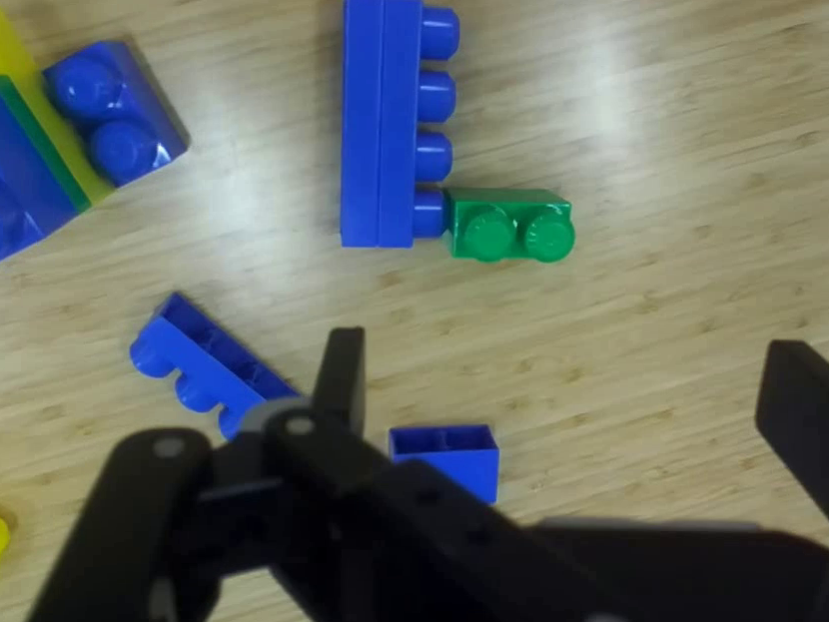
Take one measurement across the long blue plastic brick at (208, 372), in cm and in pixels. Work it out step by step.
Physical size ≈ 4.5 cm
Endpoints: (182, 404), (235, 341)
Apparent size = √((235 - 182)² + (404 - 341)²) = 82 px
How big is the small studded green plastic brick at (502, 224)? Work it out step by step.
Physical size ≈ 6.6 cm
Endpoints: (447, 224), (573, 226)
Apparent size = √((573 - 447)² + (226 - 224)²) = 126 px
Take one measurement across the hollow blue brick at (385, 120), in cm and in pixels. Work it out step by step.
Physical size ≈ 5.4 cm
Endpoints: (343, 120), (444, 122)
Apparent size = √((444 - 343)² + (122 - 120)²) = 101 px
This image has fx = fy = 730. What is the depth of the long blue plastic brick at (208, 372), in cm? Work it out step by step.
Depth = focal length · physical size / apparent size = 730 · 4.5 / 82 = 40.1 cm
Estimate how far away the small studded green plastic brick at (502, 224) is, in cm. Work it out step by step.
Depth = focal length · physical size / apparent size = 730 · 6.6 / 126 = 38.2 cm
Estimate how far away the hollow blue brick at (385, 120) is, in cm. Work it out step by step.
Depth = focal length · physical size / apparent size = 730 · 5.4 / 101 = 39.0 cm
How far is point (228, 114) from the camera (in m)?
0.39
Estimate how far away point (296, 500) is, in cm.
11.1
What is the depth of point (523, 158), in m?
0.42
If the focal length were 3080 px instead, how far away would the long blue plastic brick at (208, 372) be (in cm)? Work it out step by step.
Depth = focal length · physical size / apparent size = 3080 · 4.5 / 82 = 169.0 cm
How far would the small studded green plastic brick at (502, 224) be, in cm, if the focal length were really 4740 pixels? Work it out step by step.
Depth = focal length · physical size / apparent size = 4740 · 6.6 / 126 = 248.3 cm
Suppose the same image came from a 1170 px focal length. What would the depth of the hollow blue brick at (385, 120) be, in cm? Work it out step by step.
Depth = focal length · physical size / apparent size = 1170 · 5.4 / 101 = 62.6 cm
